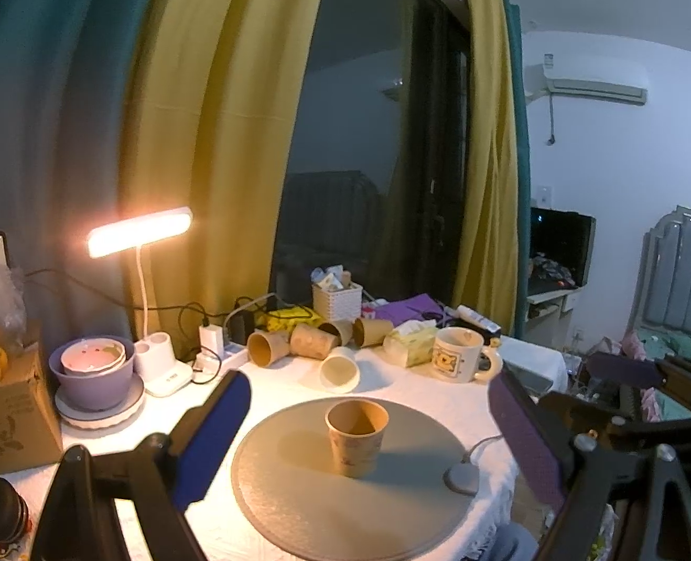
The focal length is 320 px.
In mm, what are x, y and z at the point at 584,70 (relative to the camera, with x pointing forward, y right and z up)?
(1455, 1687, 1556)

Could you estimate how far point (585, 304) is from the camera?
1799 millimetres

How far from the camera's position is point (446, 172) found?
4.243 ft

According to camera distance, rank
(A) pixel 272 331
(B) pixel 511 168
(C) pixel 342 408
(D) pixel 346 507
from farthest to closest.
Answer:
(B) pixel 511 168, (A) pixel 272 331, (C) pixel 342 408, (D) pixel 346 507

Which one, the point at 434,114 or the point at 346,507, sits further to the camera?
the point at 434,114

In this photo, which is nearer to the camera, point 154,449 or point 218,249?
point 154,449

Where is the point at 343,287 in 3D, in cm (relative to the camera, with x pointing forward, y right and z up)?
(79.2, -0.5, -1.6)

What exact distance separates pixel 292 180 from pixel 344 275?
13.15 inches

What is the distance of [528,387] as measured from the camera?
0.518m

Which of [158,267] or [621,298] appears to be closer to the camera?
[158,267]

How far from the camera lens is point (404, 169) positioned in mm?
1370

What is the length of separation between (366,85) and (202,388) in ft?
3.780

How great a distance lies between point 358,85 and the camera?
3.453 feet

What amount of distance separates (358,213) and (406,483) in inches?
39.80

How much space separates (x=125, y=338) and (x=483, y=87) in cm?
148.9

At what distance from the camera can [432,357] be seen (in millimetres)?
608

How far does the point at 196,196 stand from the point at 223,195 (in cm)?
5.6

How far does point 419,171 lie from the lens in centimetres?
132.7

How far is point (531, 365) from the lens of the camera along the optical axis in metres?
0.610

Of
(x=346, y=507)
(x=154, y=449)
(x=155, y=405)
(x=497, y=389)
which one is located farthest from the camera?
(x=155, y=405)

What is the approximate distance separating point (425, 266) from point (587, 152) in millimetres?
1635

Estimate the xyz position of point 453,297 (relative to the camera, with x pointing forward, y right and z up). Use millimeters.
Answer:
(1347, 471, -71)

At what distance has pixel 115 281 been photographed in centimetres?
44.3
